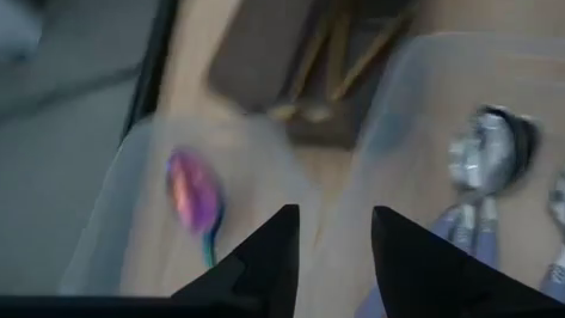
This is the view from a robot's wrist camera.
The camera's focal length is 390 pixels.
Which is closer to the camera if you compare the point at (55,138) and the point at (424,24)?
point at (424,24)
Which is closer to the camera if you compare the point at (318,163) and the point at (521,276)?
point at (521,276)
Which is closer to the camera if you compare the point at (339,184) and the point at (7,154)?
point at (339,184)
